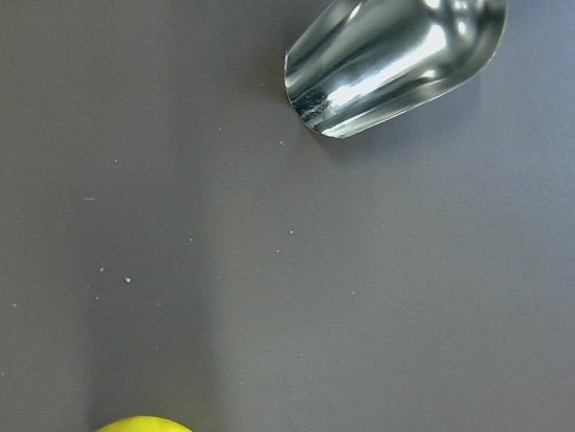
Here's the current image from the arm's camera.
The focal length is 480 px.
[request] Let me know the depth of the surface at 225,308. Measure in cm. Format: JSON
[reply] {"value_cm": 34.2}
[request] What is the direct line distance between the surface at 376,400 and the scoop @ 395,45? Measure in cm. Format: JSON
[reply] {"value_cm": 24.5}
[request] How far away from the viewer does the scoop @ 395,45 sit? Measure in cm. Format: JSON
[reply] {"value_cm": 31.2}
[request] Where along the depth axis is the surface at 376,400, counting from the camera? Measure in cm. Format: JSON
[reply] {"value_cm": 34.7}
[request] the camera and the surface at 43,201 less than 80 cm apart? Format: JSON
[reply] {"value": true}
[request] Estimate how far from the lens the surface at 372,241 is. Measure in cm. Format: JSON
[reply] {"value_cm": 34.3}
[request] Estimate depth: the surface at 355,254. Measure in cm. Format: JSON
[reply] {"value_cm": 34.3}
